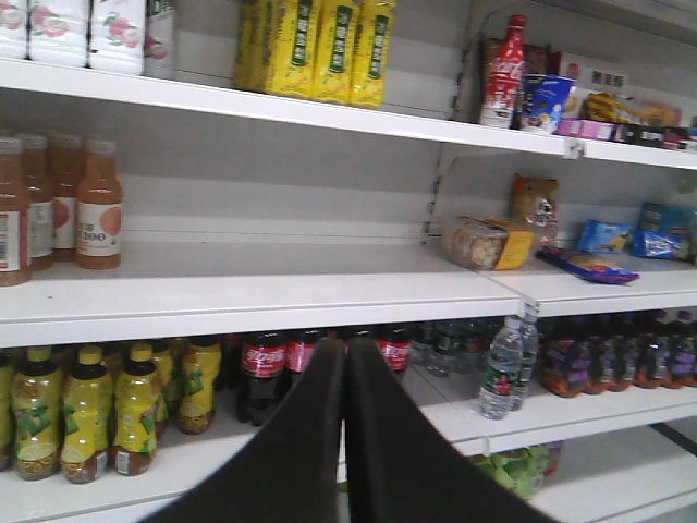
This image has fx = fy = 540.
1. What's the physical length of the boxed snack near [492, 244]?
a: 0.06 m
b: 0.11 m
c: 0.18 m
c
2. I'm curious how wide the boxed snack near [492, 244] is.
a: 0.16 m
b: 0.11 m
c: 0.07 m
b
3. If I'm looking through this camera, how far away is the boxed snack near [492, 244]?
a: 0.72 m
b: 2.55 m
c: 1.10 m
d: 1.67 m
c
